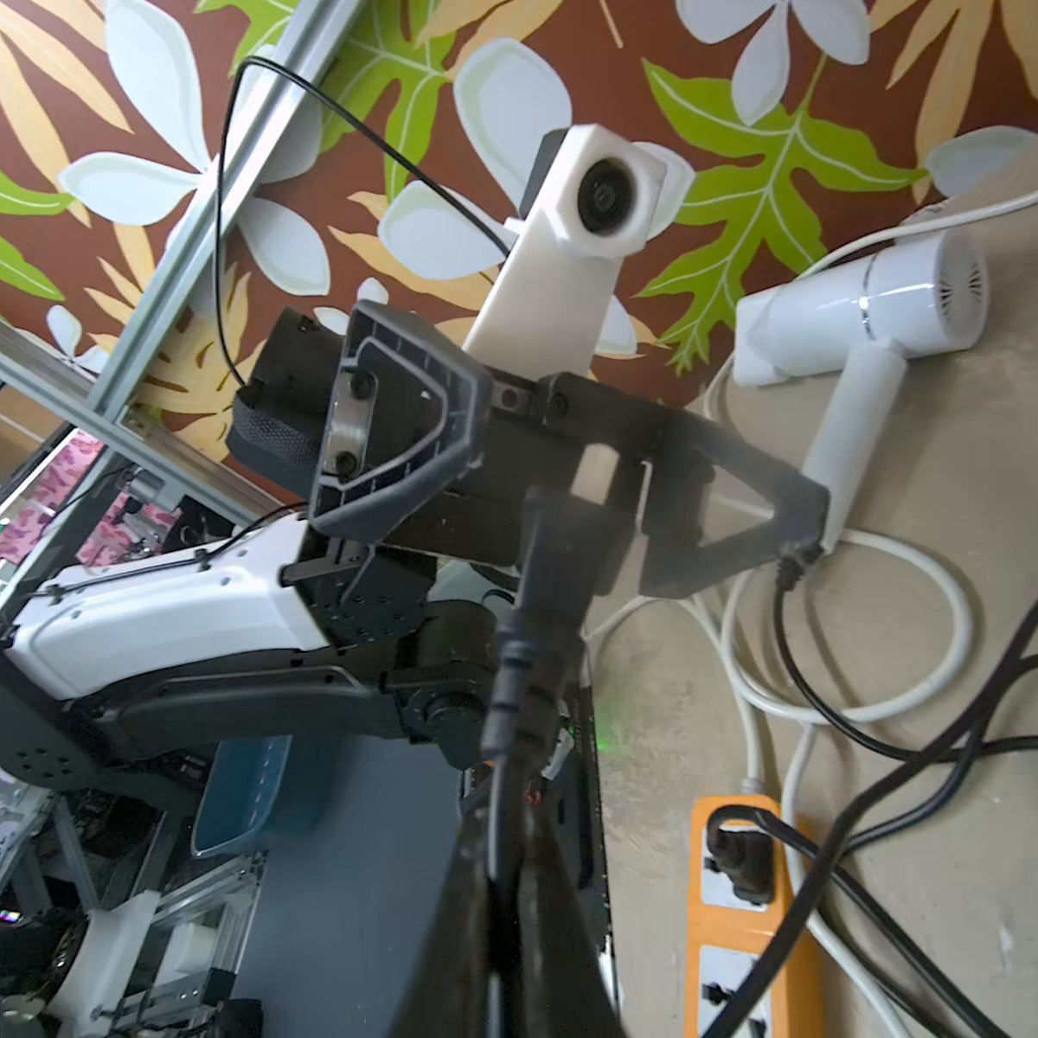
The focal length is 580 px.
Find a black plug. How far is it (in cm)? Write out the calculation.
Pixel: (742, 848)
Opposite edges: (739, 898), (741, 830)
Size in pixels = √((741 − 739)² + (898 − 830)²) = 68 px
Real size ≈ 3.2 cm
Depth = focal length × real size ÷ size in pixels = 580 × 3.2 ÷ 68 = 27.3 cm
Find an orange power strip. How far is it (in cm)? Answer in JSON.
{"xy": [731, 927], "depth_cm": 27.0}
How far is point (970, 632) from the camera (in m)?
0.279
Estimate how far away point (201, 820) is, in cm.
73.9
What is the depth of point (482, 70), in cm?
43.6
